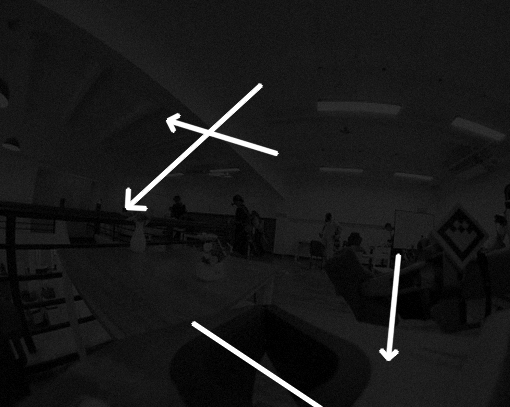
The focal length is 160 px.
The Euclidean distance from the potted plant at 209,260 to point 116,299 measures 35.5 cm.
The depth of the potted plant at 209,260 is 62.3 cm.
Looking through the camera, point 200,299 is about 47.1 cm away.
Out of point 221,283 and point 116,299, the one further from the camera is point 221,283.
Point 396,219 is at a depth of 299.8 cm.
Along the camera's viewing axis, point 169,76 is 127.6 cm out.
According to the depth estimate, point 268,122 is 355.0 cm from the camera.
